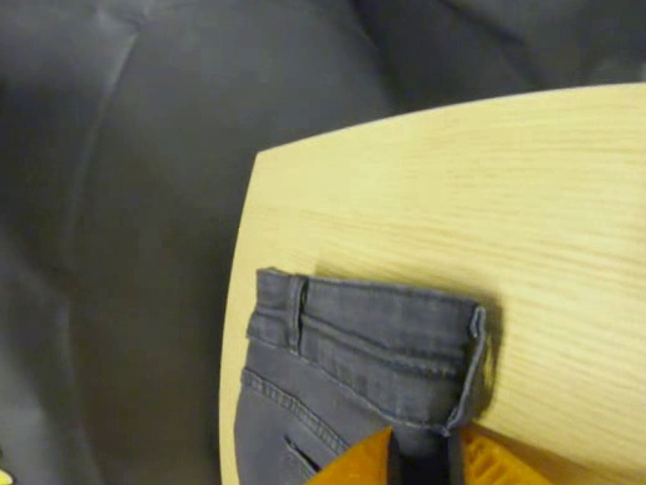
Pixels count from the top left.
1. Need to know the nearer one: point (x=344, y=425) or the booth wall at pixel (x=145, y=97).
Point (x=344, y=425).
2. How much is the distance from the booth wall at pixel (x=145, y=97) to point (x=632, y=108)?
18.2 inches.
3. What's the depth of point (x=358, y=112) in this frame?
19.4 inches.
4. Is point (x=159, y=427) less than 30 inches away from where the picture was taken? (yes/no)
Yes.
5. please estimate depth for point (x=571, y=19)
18.8 inches.
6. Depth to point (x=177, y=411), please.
18.4 inches.
